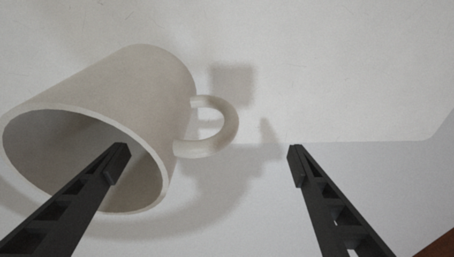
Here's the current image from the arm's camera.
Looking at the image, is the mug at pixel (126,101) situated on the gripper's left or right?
left

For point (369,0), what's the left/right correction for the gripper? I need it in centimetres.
10.4 cm to the right

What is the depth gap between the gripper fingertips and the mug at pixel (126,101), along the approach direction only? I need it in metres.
~0.009 m

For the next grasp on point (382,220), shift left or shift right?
right

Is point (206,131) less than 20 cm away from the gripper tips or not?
yes

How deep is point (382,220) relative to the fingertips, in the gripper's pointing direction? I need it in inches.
~3.4 in

